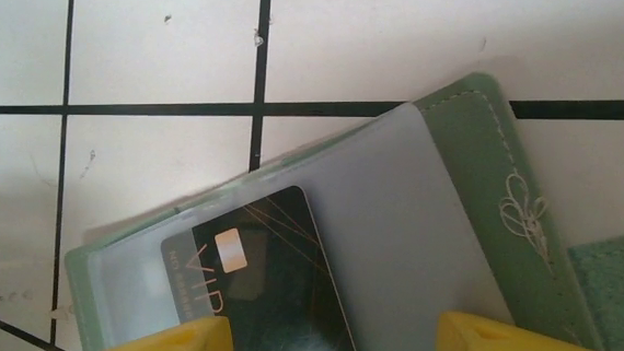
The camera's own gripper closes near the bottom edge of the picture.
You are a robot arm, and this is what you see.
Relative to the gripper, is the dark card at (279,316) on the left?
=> yes
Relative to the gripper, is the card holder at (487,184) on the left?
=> no
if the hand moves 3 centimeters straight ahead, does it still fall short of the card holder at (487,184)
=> no
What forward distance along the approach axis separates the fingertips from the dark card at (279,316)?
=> 1.8 centimeters or so.
